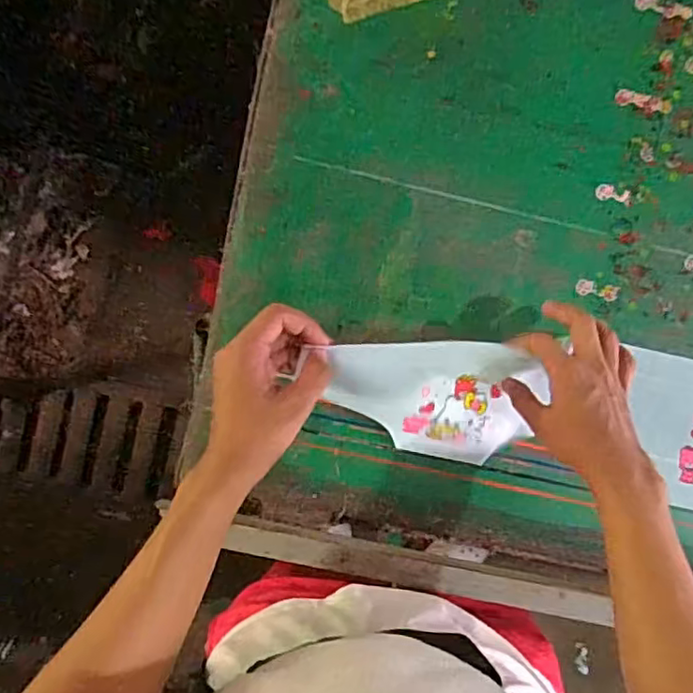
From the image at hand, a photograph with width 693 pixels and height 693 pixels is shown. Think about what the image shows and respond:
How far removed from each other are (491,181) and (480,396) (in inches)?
8.91

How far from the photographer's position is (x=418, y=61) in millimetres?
690

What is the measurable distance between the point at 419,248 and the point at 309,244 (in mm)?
112

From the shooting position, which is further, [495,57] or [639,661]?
[495,57]

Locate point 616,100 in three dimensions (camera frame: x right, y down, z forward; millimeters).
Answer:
(292, -254, 695)

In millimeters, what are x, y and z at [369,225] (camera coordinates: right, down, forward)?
(29, -116, 668)

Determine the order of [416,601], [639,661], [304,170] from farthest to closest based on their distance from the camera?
[304,170], [416,601], [639,661]

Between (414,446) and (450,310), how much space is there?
14.2cm

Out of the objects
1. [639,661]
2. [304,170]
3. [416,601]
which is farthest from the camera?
[304,170]

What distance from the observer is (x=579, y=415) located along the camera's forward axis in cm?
51.4

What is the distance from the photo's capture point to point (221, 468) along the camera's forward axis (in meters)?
0.458

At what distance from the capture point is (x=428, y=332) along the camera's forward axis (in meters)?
0.639

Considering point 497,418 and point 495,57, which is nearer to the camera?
point 497,418

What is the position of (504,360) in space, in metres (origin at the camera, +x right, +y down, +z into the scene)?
(0.149, 0.017, 0.576)

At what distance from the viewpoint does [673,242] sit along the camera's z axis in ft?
2.180

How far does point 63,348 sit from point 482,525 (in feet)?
4.461

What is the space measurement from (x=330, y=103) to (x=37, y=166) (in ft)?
3.634

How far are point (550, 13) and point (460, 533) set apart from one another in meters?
0.548

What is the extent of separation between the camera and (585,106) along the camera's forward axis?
69.0 centimetres

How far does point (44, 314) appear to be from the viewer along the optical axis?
5.418 feet

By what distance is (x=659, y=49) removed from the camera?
70.4cm

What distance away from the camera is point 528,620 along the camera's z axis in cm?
67.2
